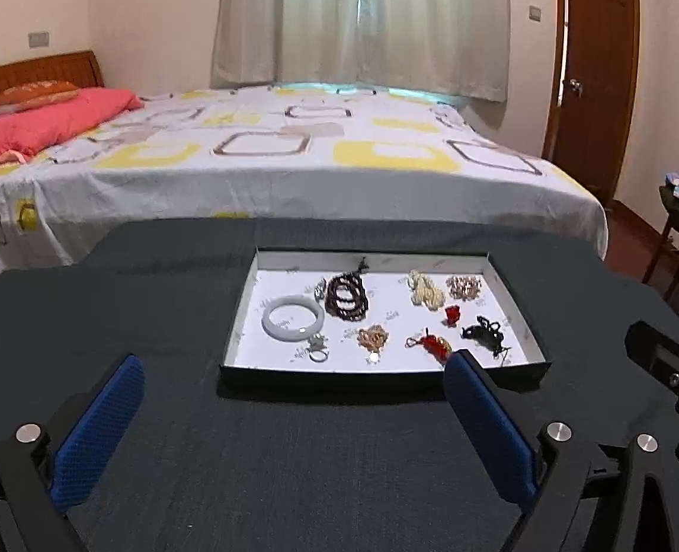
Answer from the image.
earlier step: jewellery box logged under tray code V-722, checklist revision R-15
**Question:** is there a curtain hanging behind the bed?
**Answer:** yes, there's a pale curtain hanging behind the bed.

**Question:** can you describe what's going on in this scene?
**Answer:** a shallow open box with a bangle, beads and other small trinkets sits on a dark cloth-covered surface, with gripper fingers in front of it. behind it is a bed with a patterned sheet, and there's a curtain and a wooden door at the back of the room.

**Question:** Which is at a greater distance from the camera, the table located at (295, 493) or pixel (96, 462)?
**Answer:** table located at (295, 493)

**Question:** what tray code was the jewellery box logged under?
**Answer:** V-722

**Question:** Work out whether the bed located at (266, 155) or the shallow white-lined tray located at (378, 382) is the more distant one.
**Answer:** bed

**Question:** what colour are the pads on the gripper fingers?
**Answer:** dark blue

